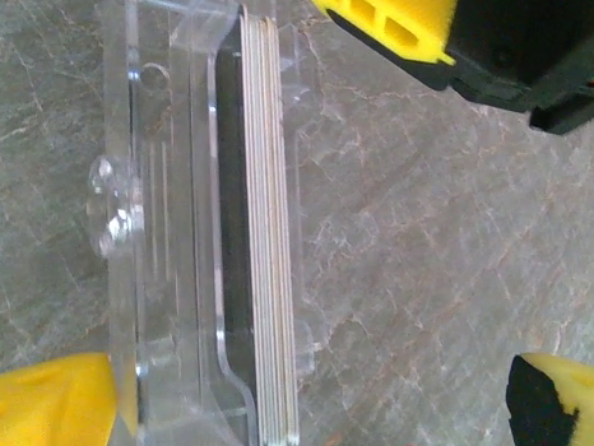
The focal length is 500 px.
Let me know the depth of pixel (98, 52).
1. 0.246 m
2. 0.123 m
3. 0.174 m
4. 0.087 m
3
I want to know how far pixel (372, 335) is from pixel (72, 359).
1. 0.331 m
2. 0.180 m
2
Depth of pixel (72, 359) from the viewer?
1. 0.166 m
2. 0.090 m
2
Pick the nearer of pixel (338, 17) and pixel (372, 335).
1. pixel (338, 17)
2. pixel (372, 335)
1
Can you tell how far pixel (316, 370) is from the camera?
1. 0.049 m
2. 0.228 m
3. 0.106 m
2
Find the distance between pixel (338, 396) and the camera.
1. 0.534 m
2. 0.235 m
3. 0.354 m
2
